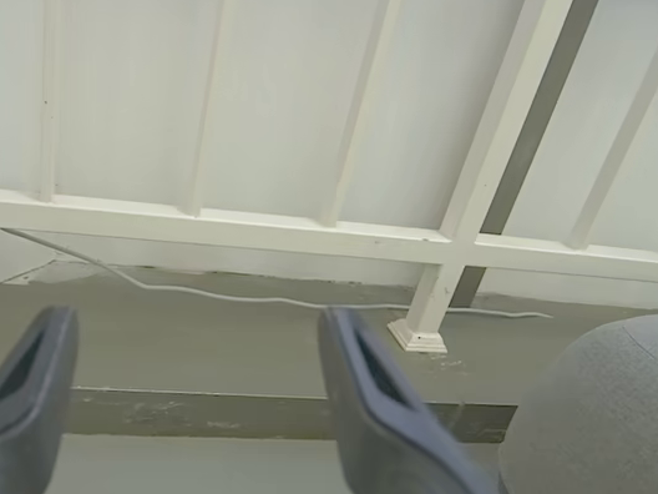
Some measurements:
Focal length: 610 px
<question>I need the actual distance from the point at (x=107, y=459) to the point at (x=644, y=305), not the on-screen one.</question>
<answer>110.0 cm.</answer>
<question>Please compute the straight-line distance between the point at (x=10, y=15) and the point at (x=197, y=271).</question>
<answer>50.6 cm.</answer>
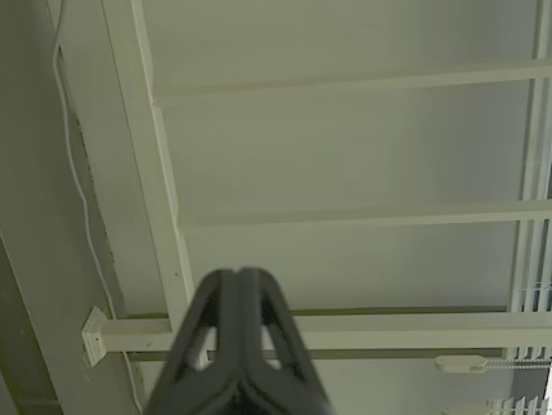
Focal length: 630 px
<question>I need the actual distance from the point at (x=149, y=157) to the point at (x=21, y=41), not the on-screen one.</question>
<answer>24.2 cm.</answer>
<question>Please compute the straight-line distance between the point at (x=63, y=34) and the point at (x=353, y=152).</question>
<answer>49.9 cm.</answer>
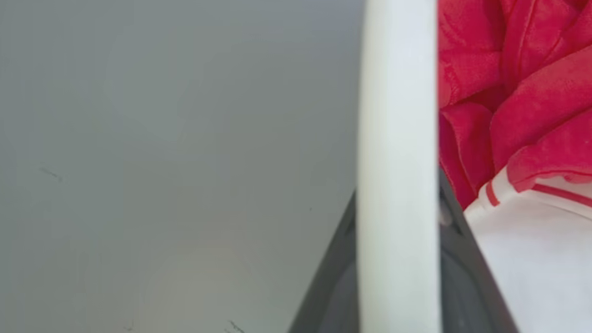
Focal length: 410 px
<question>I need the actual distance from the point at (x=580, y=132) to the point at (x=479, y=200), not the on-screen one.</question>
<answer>4.7 cm.</answer>
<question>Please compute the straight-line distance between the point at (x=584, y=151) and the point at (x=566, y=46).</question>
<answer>4.3 cm.</answer>
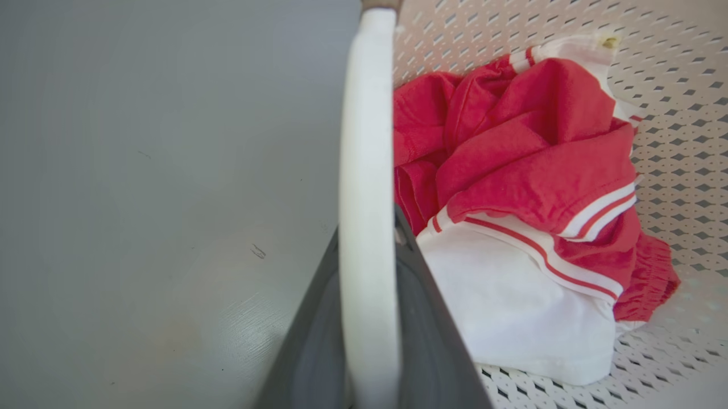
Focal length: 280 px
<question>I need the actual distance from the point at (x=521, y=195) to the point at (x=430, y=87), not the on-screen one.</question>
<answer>8.0 cm.</answer>
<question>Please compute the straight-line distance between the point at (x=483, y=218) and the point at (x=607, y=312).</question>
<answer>9.1 cm.</answer>
